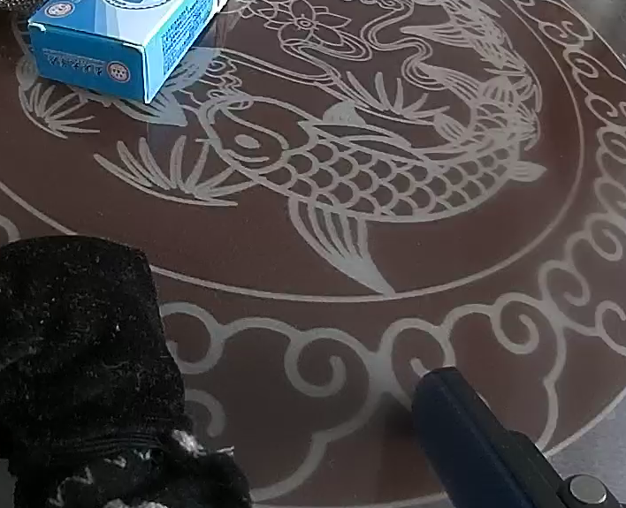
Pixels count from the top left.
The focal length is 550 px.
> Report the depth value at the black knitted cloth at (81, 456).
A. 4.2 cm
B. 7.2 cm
B
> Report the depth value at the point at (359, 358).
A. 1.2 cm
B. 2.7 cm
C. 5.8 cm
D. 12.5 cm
D
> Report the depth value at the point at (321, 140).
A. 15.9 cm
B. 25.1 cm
A
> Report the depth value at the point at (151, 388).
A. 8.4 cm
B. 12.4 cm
A
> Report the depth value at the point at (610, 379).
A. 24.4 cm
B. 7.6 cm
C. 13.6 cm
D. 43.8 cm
C
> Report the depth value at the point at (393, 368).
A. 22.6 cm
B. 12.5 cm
B
